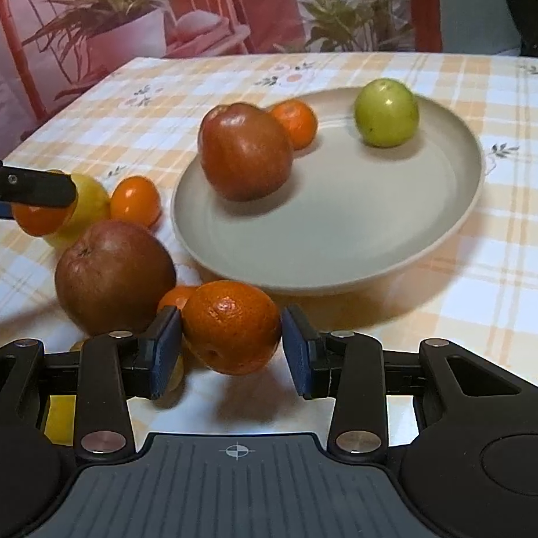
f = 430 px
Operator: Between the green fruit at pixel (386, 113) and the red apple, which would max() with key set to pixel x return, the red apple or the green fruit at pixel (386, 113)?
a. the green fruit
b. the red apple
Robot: a
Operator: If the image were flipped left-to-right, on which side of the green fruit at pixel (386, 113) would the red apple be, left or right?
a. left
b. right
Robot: b
